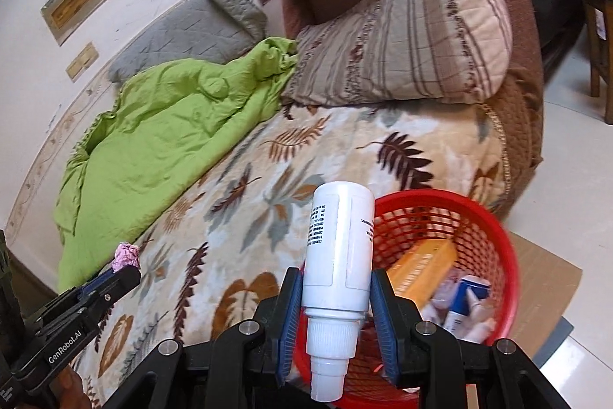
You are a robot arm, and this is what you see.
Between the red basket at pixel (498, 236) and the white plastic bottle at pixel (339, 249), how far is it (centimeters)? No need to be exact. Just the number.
14
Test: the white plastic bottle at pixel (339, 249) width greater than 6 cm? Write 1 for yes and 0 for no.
0
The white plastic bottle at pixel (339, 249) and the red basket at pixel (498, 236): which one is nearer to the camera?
white plastic bottle
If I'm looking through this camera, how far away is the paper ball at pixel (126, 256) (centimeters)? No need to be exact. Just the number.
18
